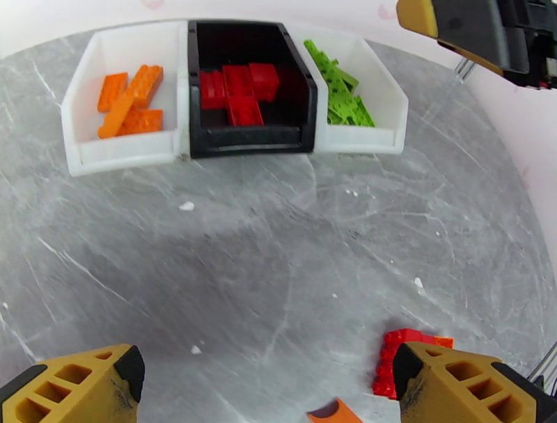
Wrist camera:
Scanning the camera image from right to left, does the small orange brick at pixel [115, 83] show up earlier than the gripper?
no
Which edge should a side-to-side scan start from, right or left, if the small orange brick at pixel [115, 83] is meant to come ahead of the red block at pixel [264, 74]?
left
